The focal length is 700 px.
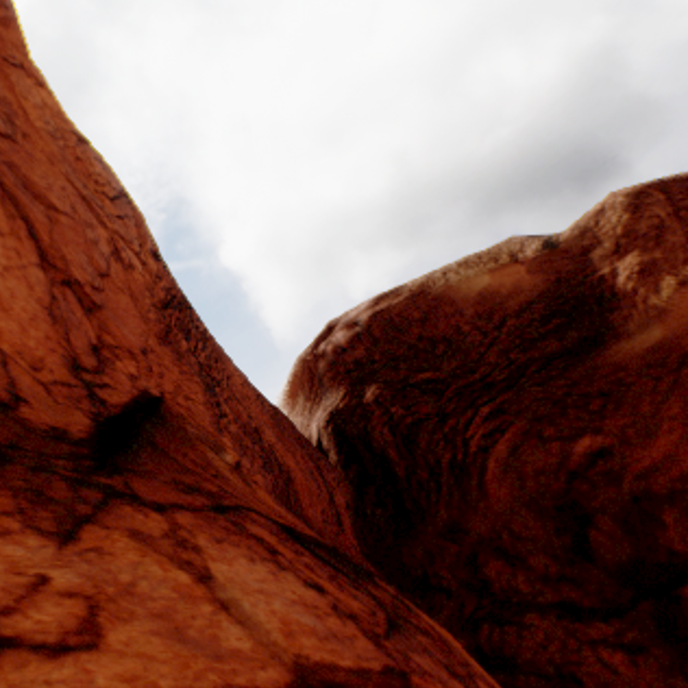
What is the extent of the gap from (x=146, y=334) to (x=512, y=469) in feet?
23.8

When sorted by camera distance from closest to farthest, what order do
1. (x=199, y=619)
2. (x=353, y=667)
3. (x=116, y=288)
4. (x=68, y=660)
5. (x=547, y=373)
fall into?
1. (x=68, y=660)
2. (x=199, y=619)
3. (x=353, y=667)
4. (x=116, y=288)
5. (x=547, y=373)

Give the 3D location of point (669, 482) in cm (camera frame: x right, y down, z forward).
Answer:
(493, 222, 1137)

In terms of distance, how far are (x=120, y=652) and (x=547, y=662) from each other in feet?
34.3

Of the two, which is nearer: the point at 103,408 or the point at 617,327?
the point at 103,408

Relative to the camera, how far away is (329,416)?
14862mm

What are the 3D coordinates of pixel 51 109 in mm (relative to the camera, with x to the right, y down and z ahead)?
(-4157, -3242, 9763)

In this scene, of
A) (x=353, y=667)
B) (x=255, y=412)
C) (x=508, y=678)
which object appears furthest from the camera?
(x=508, y=678)

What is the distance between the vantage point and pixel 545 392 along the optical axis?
13.1 metres

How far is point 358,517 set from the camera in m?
13.1

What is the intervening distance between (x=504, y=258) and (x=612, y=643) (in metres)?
8.13

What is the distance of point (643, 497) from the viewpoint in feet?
37.4

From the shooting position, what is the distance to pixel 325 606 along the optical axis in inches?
164

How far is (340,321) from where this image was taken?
16.7m

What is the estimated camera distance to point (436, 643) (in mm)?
5247

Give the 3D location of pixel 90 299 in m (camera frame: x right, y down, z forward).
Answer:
(-2.70, -0.45, 7.15)

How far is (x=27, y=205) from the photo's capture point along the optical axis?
6.79 meters

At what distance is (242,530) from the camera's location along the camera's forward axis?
471 cm

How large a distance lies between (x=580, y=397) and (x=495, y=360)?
7.04 feet

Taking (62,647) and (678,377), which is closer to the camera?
(62,647)

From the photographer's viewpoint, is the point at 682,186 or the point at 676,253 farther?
the point at 682,186

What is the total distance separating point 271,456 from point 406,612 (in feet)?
9.87

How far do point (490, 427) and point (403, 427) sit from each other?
1709mm
